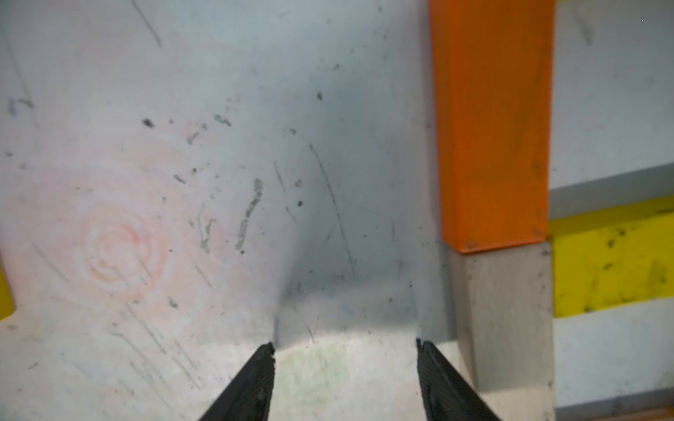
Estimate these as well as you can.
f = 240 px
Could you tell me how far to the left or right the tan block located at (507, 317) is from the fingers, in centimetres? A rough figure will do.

right: 6 centimetres

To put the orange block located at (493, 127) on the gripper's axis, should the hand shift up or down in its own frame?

up

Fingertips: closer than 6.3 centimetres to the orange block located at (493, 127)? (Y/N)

N

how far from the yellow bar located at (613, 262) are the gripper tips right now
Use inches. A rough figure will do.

4 inches

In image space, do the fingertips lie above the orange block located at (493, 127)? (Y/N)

N

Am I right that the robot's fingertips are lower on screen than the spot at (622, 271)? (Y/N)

Y

